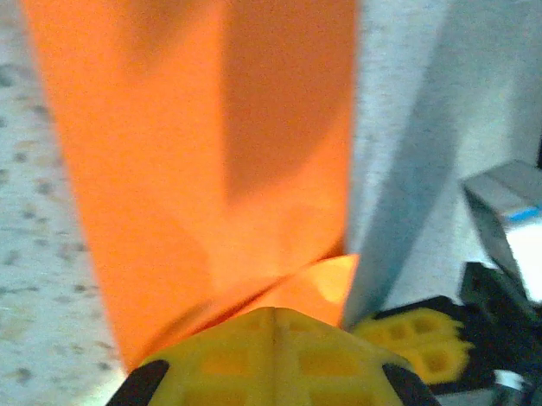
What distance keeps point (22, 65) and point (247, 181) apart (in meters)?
0.061

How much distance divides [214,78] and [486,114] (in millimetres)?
260

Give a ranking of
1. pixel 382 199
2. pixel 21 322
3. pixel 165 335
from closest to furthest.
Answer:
pixel 21 322
pixel 165 335
pixel 382 199

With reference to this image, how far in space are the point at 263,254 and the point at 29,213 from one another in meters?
0.068

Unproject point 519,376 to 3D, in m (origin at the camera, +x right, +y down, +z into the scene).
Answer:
(0.089, 0.062, 0.120)

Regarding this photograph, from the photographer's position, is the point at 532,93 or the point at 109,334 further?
the point at 532,93

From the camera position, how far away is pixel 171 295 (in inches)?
3.65

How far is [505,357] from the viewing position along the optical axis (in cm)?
12.7

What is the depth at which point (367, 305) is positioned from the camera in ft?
0.594

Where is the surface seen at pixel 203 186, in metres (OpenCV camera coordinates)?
(-0.019, -0.005, 0.094)

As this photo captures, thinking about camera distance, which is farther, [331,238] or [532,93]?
[532,93]

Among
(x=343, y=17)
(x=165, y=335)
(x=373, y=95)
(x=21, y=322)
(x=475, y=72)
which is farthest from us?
(x=475, y=72)

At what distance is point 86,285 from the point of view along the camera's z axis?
77 mm

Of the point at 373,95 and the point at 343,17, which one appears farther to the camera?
the point at 373,95

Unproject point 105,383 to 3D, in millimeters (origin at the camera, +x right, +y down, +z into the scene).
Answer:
(-42, 46, 85)

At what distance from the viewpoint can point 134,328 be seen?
8.7cm

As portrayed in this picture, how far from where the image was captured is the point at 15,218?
65 mm

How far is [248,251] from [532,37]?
37.8cm

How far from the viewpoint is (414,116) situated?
0.177m

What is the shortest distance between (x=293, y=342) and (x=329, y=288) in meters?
0.077

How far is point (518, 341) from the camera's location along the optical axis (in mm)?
131

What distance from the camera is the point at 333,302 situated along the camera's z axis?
0.490 ft
